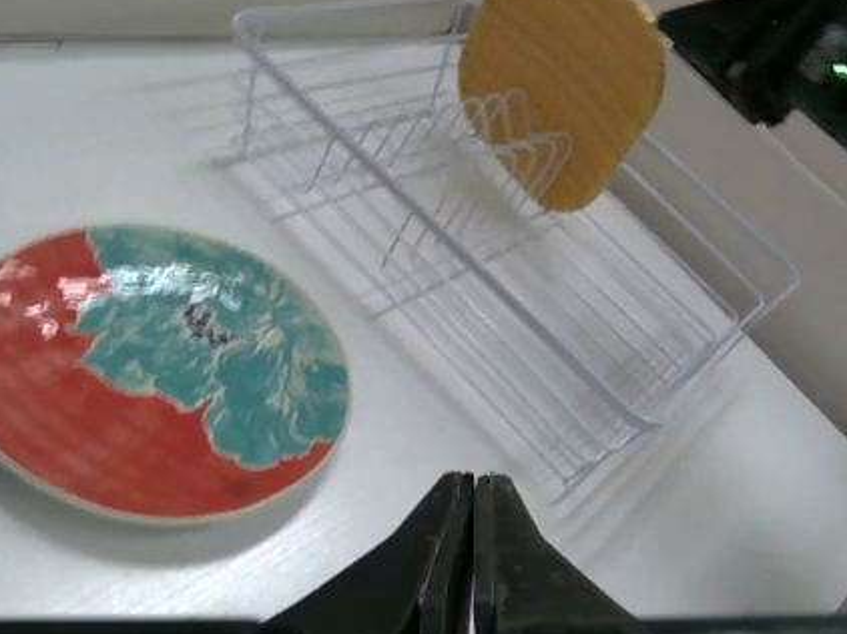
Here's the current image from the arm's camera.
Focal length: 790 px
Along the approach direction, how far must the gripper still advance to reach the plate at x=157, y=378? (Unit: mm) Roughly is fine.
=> 217 mm
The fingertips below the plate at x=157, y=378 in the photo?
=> Yes
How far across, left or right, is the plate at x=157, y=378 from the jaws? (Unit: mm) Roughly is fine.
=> Left by 196 mm
